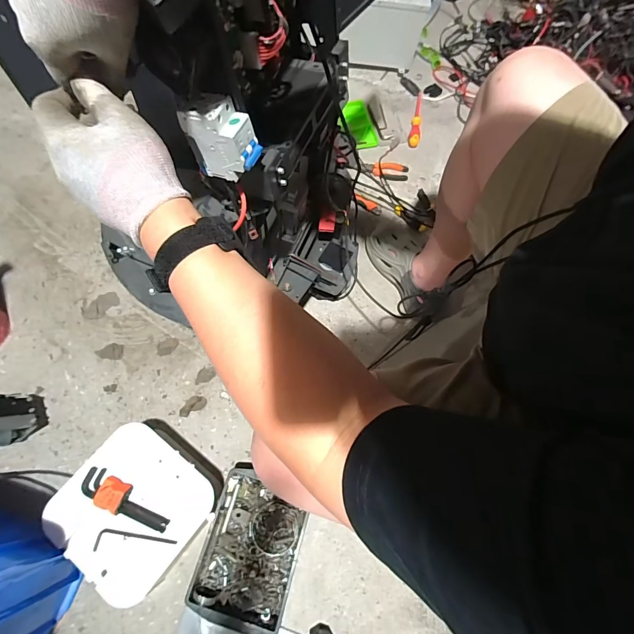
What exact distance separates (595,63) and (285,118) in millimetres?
1245

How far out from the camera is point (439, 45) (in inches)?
53.63

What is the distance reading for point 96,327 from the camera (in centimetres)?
86.1

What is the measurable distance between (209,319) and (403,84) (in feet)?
4.354

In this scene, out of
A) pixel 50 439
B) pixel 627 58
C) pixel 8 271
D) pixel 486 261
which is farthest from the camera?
pixel 627 58

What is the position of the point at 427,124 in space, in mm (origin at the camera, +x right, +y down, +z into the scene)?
(347, -611, 1196)

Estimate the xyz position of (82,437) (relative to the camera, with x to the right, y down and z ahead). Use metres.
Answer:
(-0.518, 0.266, 0.763)

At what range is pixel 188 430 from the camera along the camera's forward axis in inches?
31.14

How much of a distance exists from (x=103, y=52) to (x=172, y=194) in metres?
0.115

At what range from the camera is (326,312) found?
92.9 cm

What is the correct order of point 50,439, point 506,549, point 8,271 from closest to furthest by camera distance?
point 506,549, point 50,439, point 8,271

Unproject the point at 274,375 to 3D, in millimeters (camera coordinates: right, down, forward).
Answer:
(-30, 40, 245)

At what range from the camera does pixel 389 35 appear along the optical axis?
1.306 m

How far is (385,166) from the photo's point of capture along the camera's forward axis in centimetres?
112.1

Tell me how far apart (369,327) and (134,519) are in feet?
2.118

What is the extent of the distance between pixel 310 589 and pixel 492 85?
0.925m

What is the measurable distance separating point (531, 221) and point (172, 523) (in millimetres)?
756

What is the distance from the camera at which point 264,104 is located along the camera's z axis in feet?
1.717

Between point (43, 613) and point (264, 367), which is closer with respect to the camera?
point (264, 367)

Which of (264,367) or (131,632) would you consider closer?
(264,367)

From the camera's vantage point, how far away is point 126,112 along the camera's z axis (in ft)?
0.935

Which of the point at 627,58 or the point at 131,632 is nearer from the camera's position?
the point at 131,632

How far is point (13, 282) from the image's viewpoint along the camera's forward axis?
34.51 inches
